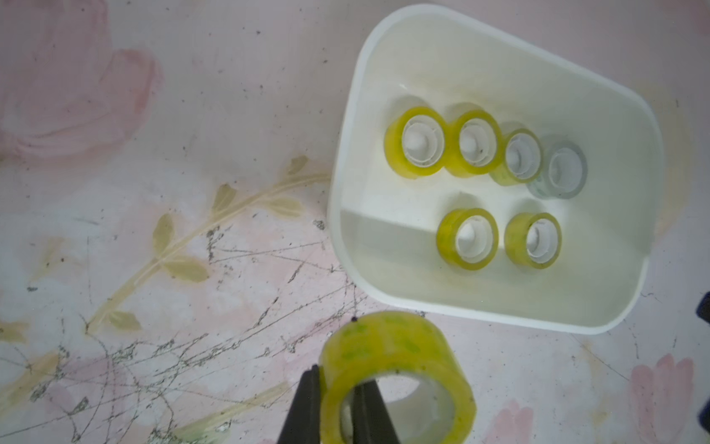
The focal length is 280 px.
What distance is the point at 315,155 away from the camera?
0.214 m

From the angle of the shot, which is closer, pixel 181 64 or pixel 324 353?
pixel 324 353

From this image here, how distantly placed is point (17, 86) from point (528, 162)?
0.369m

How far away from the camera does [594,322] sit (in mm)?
221

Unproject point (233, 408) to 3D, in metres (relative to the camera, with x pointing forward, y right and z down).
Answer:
(0.199, -0.089, 0.127)

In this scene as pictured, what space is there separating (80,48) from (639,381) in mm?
570

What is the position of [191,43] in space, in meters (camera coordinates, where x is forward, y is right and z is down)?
(0.186, -0.111, -0.113)

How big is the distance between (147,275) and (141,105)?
0.346ft

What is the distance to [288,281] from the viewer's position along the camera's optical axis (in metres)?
0.210

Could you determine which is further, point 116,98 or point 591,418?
point 591,418

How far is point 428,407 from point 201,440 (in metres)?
0.190

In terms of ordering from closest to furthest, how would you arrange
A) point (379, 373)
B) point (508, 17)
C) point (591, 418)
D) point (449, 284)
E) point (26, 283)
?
point (379, 373)
point (26, 283)
point (449, 284)
point (508, 17)
point (591, 418)

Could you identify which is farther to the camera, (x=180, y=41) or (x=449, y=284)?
(x=449, y=284)

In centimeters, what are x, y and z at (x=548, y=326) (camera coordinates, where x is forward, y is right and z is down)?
(19.9, 12.9, 6.5)

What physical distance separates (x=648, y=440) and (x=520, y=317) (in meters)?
0.308

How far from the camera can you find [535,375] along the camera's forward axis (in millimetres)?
284

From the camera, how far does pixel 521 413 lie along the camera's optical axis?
11.03 inches

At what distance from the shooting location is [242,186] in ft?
0.649

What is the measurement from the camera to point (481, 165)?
0.236m

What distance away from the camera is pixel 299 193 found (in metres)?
0.211

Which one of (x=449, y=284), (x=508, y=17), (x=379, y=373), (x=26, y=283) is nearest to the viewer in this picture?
(x=379, y=373)

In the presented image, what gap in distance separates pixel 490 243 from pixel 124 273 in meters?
0.272

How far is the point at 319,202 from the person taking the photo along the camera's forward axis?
0.216m
